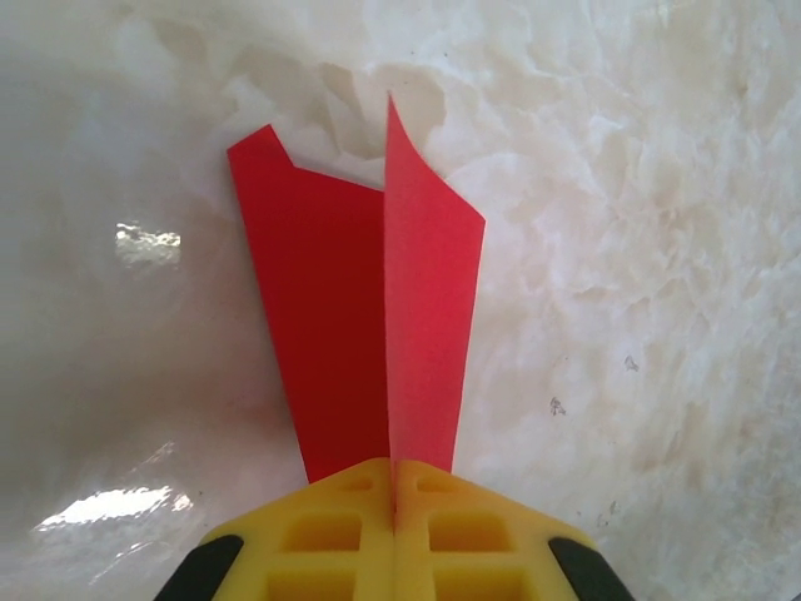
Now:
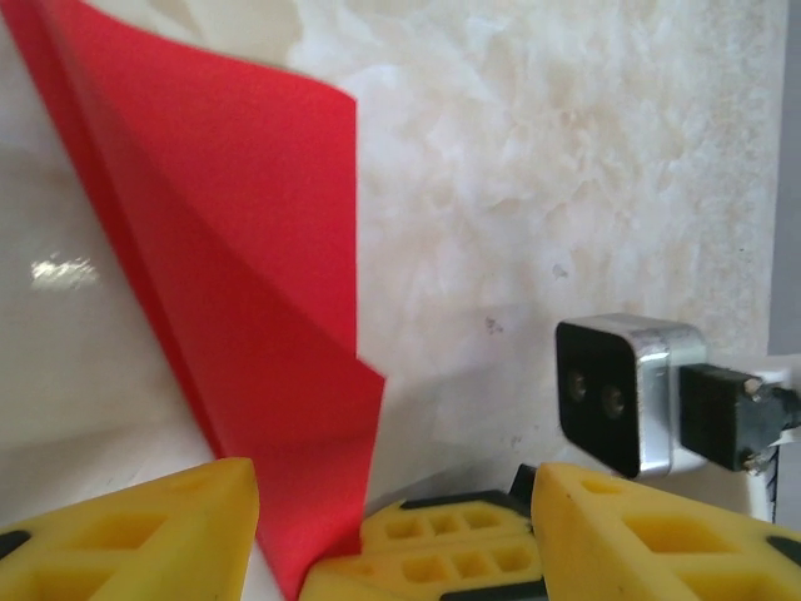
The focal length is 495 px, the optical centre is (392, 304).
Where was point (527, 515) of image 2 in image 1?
moved
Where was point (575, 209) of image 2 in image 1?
[657, 305]
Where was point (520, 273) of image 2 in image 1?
[592, 360]
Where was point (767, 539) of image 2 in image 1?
on the gripper
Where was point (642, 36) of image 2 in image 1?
[756, 145]
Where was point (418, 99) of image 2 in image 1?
[532, 186]
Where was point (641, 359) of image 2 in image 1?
moved
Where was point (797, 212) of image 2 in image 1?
out of view
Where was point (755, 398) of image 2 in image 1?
moved
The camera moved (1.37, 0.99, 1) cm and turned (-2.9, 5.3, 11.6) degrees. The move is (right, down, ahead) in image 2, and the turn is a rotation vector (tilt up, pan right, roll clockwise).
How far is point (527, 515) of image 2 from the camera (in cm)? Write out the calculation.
Same point in image 1: it moved, so can't triangulate
Estimated depth ≈ 13.2 cm
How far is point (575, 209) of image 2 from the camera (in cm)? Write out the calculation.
Same point in image 1: (657, 305)
Lens distortion: small
Without the rotation = (657, 305) rotated by (2.9, -5.3, -11.6) degrees = (594, 234)
Shift in y = 234 − 209 = 25 px
Pixels from centre = 234 − 304 = -70 px
Depth = (focal length × move down − pixels from centre × move ahead) / shift = (495 × 0.99 − (-70) × 1) / 25 = (490.05 − (-70)) / 25 = 560.05 / 25 = 22.4 cm
